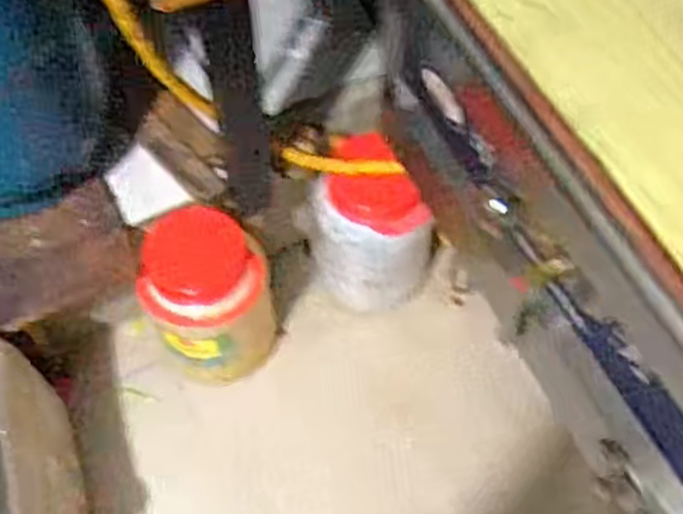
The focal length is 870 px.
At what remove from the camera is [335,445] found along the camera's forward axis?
126.9 cm

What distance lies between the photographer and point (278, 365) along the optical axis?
1.312 meters

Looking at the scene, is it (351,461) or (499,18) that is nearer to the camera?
(499,18)

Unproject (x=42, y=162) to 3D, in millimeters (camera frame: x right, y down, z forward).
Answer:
(-371, -118, 1086)

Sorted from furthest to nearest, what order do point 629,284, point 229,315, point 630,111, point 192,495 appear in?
point 192,495 > point 229,315 > point 629,284 > point 630,111

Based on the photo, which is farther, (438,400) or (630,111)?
(438,400)

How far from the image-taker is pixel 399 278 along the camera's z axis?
130.9 centimetres

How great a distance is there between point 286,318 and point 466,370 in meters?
0.290

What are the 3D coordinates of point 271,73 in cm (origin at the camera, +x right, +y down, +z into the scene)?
(-9.5, -24.8, 117.8)

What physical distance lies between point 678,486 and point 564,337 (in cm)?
15.2

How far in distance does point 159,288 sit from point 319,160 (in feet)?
0.871

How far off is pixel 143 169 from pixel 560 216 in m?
0.709

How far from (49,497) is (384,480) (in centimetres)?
45.7

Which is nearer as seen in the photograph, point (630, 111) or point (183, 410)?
point (630, 111)

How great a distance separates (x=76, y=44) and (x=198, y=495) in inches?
25.15

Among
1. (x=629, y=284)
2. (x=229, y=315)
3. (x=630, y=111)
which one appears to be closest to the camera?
(x=630, y=111)

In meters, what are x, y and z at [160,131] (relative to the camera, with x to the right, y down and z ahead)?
(-0.243, -0.169, 1.171)

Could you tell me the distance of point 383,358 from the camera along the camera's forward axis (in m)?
1.302

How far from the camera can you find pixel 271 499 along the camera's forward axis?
1243mm

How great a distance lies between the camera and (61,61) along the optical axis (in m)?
1.029

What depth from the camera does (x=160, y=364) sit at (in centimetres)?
130.5

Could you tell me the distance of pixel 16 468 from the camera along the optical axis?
1004mm

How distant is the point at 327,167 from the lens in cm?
114.6
